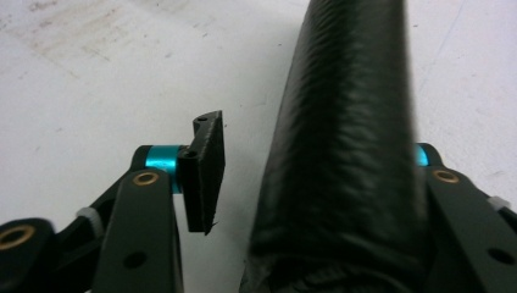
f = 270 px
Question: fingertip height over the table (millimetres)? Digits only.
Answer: 21

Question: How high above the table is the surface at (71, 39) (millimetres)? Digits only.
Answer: 0

